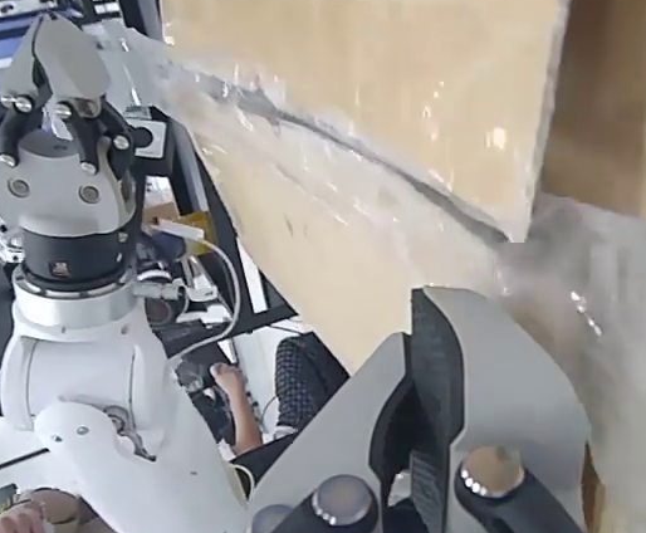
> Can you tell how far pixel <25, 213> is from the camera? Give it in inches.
15.7 in.
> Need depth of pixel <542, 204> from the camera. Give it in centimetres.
10.6 cm.
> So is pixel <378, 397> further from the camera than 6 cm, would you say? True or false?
True.
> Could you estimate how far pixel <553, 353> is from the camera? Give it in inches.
4.3 in.
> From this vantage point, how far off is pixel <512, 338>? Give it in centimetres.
9.7 cm.
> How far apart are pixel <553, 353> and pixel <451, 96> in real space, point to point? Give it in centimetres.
5.1 cm.
